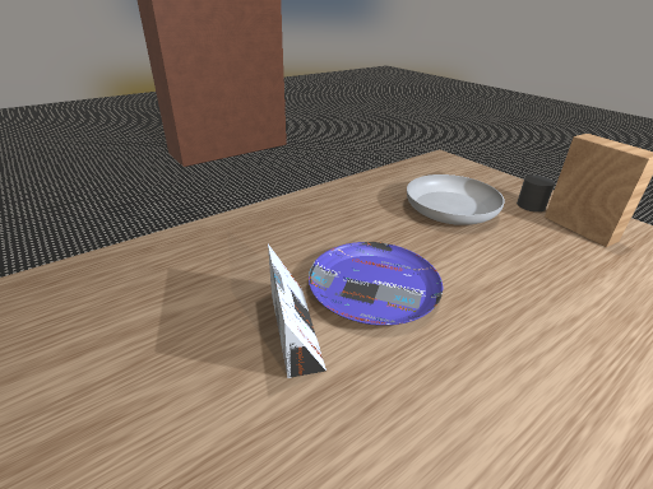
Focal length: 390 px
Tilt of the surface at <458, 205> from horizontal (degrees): 0
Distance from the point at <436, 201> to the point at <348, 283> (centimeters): 24.7
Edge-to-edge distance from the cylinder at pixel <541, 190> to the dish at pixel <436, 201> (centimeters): 4.0
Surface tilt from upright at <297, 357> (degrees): 0
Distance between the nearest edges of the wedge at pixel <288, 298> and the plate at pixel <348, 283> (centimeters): 1.1
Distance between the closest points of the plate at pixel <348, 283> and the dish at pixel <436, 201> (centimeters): 9.1
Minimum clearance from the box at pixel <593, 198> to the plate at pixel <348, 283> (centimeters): 24.1
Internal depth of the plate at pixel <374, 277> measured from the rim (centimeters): 1.0
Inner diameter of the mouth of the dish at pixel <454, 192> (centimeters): 13.4
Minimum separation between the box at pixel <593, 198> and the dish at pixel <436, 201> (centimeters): 6.4
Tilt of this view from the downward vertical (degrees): 57
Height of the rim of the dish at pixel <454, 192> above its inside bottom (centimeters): 2.3
